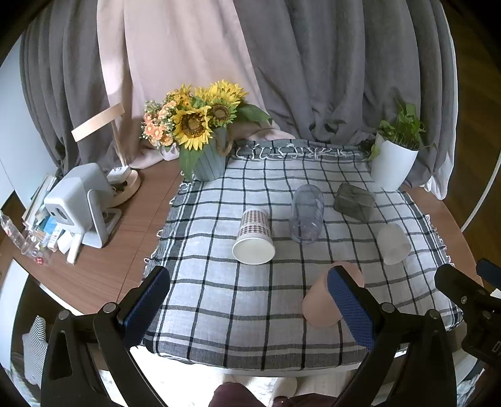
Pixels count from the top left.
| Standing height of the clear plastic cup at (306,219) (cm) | 6.7 |
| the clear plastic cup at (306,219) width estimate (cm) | 6.3 |
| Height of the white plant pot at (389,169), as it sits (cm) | 13.6 |
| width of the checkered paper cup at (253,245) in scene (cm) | 6.1 |
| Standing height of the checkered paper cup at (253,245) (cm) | 6.8 |
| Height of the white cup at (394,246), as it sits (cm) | 6.3 |
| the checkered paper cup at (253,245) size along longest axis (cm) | 10.4 |
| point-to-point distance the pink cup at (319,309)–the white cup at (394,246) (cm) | 19.2 |
